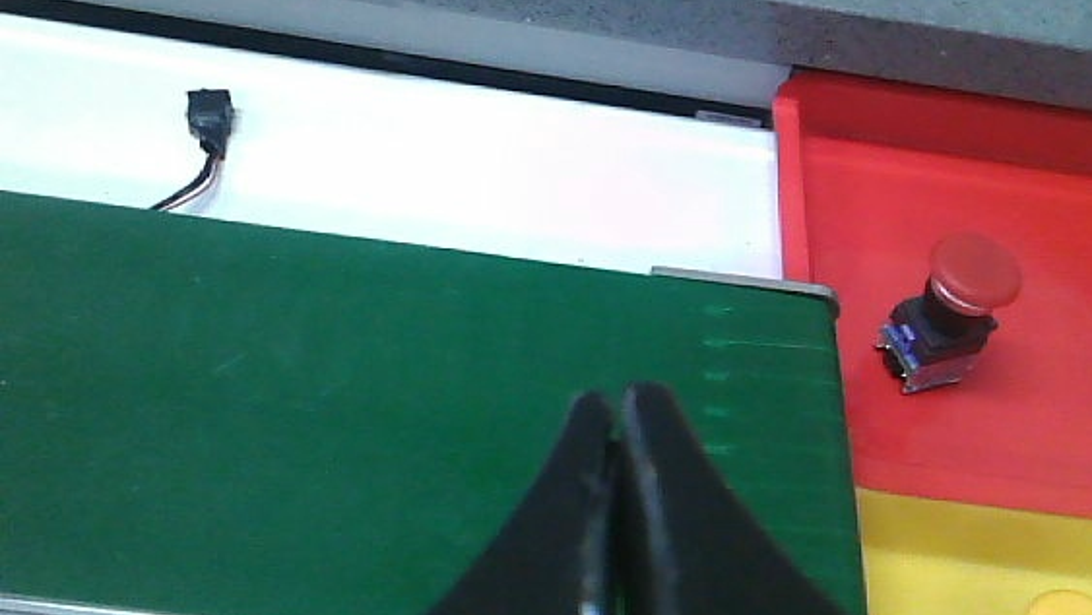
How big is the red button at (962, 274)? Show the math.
Actual span ≈ 3.6 cm
Edge pixels: (931, 274), (1021, 274)
Span in pixels = 1021 - 931 = 90 px
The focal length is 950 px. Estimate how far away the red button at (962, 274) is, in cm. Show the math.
Depth = focal length · actual span / span in pixels = 950 · 3.6 / 90 = 38.0 cm
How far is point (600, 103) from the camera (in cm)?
55.8
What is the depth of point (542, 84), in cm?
55.6
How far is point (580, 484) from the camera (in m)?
0.089
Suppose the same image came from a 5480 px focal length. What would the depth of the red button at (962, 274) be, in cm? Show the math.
Depth = focal length · actual span / span in pixels = 5480 · 3.6 / 90 = 219.2 cm
